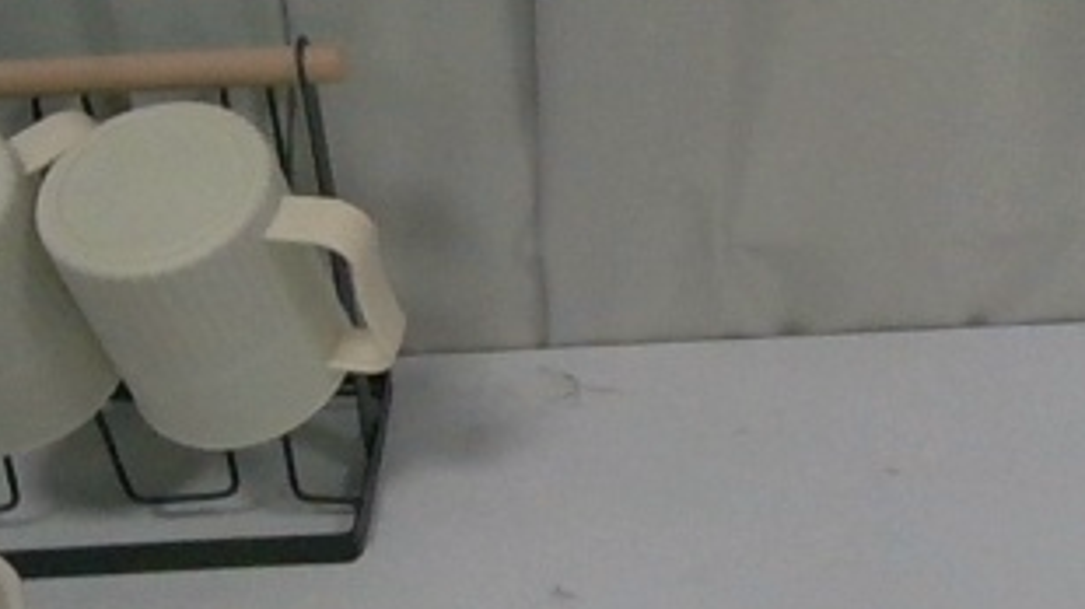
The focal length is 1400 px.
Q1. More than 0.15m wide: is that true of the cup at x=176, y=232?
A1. no

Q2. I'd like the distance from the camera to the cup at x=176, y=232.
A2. 42.6cm

